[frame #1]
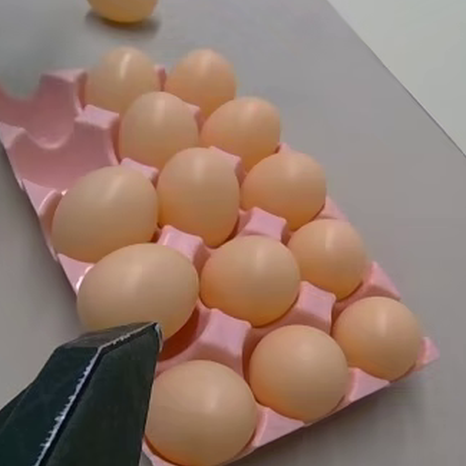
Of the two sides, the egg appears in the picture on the right.
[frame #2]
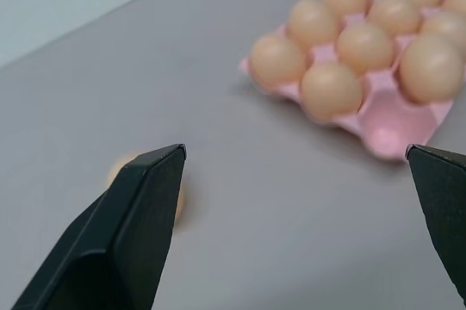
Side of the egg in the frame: right.
